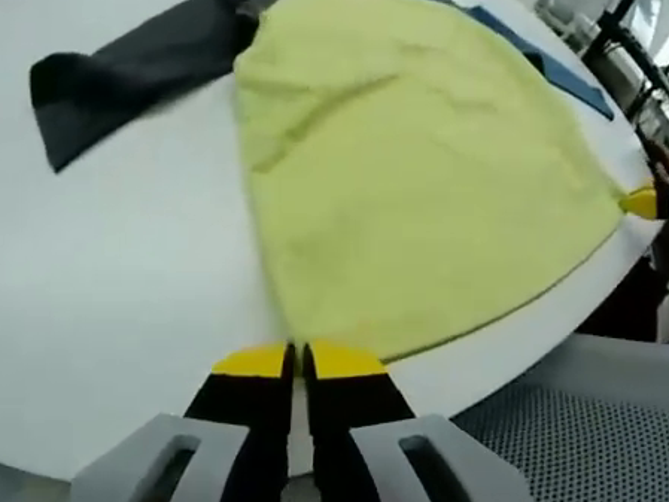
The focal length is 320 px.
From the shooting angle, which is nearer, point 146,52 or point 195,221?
point 195,221

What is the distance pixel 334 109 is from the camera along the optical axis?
185 millimetres

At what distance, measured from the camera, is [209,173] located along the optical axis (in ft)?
0.508

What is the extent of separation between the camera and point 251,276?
141 millimetres

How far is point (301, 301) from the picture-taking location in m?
0.139

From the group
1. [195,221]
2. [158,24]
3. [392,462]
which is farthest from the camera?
[158,24]

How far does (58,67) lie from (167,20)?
0.371ft

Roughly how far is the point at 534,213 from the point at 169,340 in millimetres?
233

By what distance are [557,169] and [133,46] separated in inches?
14.63

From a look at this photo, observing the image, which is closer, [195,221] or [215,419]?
[215,419]

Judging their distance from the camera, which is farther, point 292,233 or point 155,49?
point 155,49

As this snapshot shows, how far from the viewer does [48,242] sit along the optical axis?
0.118 meters

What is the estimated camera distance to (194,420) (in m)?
0.065

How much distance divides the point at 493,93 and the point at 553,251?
6.08 inches

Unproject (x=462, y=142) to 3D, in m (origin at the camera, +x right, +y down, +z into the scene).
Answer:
(0.092, -0.073, 0.199)

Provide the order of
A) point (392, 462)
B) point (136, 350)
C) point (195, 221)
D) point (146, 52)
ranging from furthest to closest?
point (146, 52) > point (195, 221) > point (136, 350) > point (392, 462)

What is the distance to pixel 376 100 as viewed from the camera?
19.8cm

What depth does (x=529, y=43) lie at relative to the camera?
0.350 meters

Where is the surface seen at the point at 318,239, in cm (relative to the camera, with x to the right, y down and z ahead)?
(-0.8, -0.6, 15.0)

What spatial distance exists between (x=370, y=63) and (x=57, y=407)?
29.9 centimetres

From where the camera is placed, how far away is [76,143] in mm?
140

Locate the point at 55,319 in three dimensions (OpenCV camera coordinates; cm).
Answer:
(-13.2, 4.0, 10.7)

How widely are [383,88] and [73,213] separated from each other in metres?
0.218
